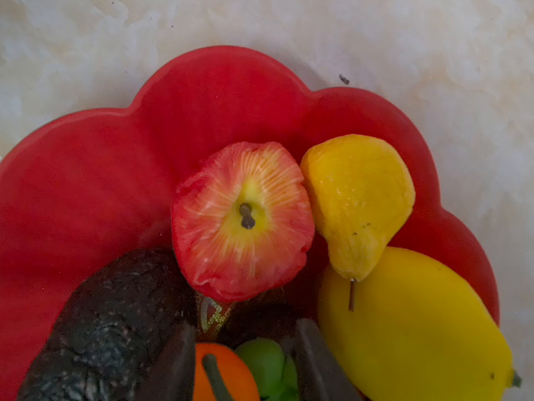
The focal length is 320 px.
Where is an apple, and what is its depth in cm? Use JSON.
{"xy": [242, 224], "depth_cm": 13.0}
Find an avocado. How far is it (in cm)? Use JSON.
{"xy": [123, 310], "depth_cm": 12.3}
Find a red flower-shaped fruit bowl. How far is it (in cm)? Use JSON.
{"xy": [78, 194], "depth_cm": 15.1}
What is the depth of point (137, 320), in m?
0.123
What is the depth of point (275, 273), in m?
0.131
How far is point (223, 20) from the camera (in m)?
0.208
